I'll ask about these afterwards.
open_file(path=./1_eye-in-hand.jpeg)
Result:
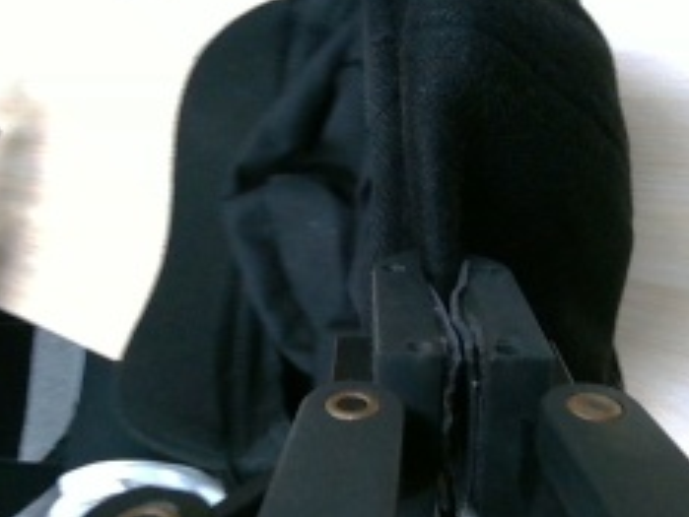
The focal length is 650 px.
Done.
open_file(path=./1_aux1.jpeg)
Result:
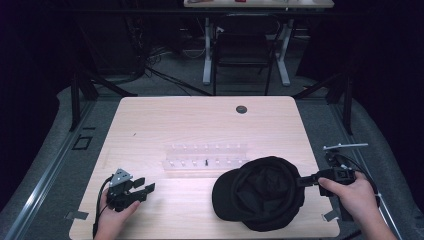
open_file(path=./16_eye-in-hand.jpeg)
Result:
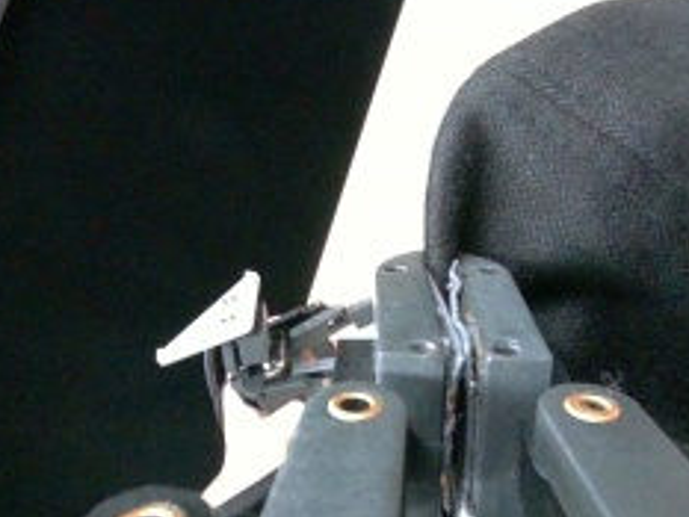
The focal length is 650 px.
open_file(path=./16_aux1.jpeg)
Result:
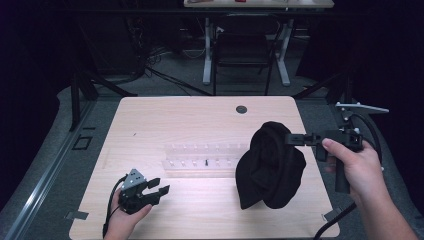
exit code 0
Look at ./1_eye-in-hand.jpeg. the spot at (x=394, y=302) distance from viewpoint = 0.093 m
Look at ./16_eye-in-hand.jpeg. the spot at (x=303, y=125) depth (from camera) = 1.463 m
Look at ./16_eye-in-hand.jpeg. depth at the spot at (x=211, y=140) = 1.360 m
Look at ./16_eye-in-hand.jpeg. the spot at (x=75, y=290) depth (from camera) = 1.269 m
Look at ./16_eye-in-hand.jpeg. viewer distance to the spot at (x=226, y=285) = 1.420 m
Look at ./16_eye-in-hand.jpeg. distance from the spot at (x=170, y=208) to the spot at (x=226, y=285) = 0.207 m
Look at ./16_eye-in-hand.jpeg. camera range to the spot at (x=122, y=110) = 1.266 m
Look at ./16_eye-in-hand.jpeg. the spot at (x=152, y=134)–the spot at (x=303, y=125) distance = 0.336 m
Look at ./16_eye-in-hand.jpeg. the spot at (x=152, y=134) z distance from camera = 1.300 m
